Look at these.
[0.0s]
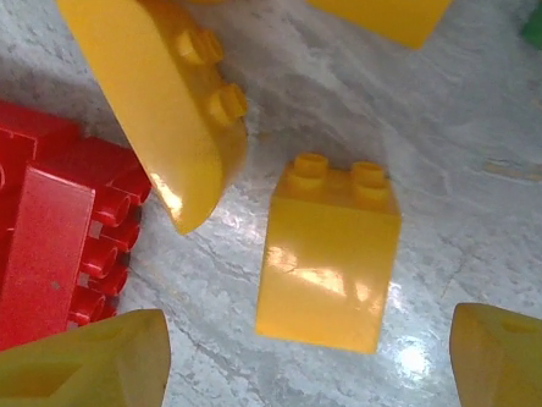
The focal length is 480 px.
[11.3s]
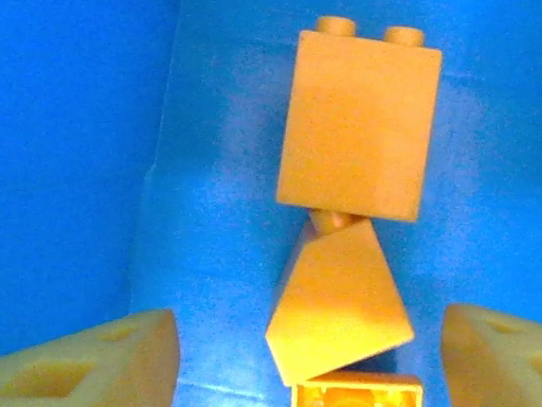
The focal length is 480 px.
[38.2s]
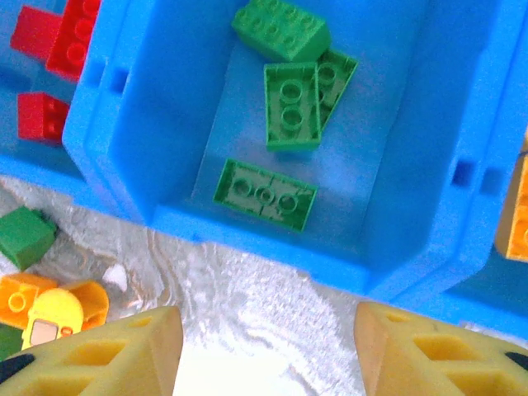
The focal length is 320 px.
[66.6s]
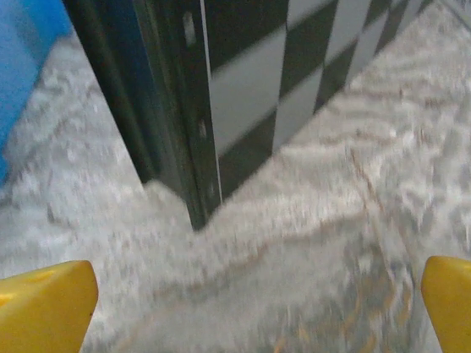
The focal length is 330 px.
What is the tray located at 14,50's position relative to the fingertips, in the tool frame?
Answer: Left: 14.3cm; up: 4.3cm; forward: 13.1cm.
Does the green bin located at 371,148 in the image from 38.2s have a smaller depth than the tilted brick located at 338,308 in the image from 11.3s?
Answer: Nope.
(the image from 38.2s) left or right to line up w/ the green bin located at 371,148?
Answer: Right.
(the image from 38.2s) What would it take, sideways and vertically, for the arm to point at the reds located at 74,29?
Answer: Left: 12.3cm; up: 8.3cm.
